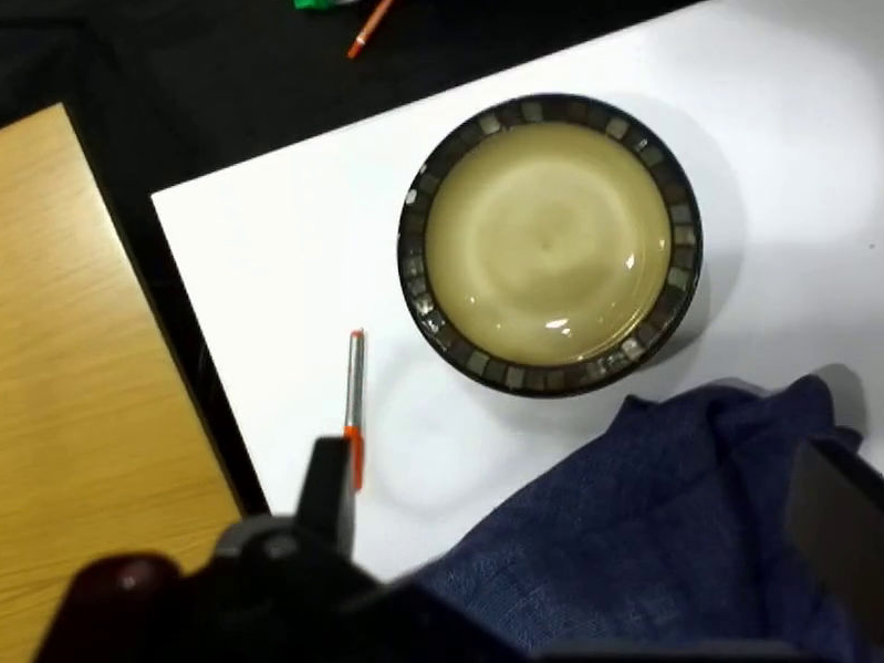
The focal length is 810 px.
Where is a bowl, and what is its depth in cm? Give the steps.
Position in the image: (549, 246)
Edge pixels: (405, 298), (693, 194)
Size in pixels = √((693 − 405)² + (298 − 194)²) = 306 px
Real size ≈ 20.6 cm
Depth = focal length × real size / size in pixels = 810 × 20.6 / 306 = 54.5 cm
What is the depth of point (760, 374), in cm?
60.4
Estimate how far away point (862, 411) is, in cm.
60.1
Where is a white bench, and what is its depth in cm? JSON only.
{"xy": [278, 252], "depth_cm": 61.9}
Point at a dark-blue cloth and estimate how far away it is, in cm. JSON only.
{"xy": [643, 528], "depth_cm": 60.1}
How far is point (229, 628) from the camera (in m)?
0.112
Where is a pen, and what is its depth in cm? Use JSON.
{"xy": [354, 405], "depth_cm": 64.3}
